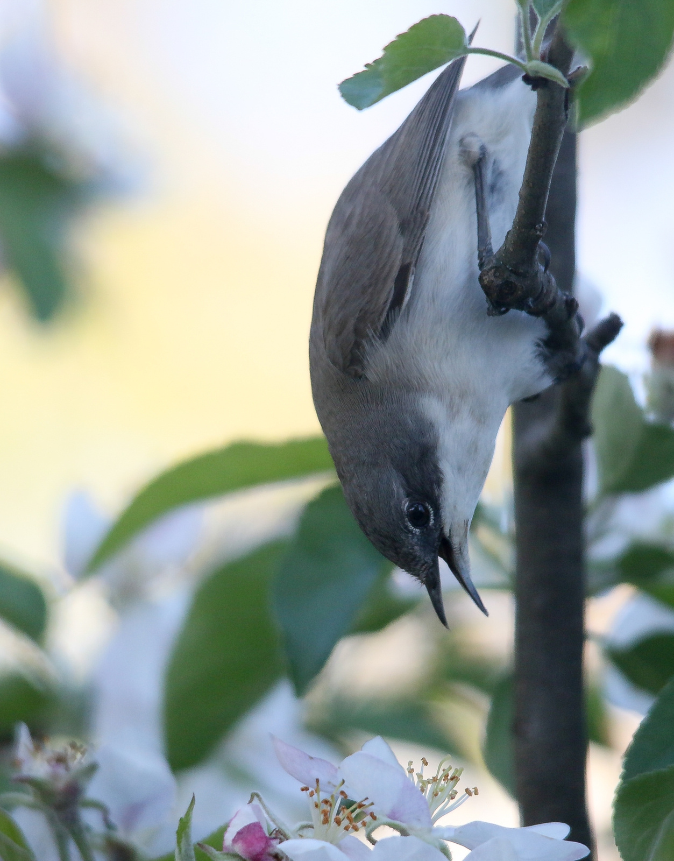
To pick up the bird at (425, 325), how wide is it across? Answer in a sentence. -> I'd estimate 2 in.
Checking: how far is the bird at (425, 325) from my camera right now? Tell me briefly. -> 11 in from the camera.
